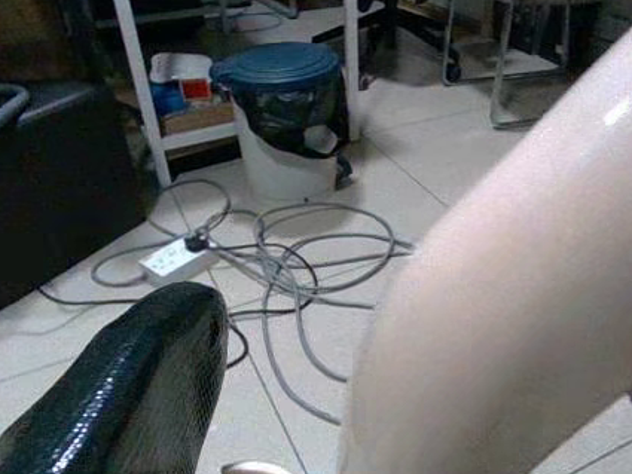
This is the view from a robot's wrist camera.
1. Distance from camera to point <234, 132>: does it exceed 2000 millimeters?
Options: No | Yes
No
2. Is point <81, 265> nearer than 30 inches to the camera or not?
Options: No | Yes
No
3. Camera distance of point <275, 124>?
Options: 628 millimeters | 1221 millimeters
1221 millimeters
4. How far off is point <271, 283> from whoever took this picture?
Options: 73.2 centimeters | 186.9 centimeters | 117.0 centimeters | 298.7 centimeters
117.0 centimeters
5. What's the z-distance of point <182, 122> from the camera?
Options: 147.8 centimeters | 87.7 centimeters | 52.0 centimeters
147.8 centimeters
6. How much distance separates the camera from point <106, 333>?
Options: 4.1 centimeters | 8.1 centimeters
8.1 centimeters
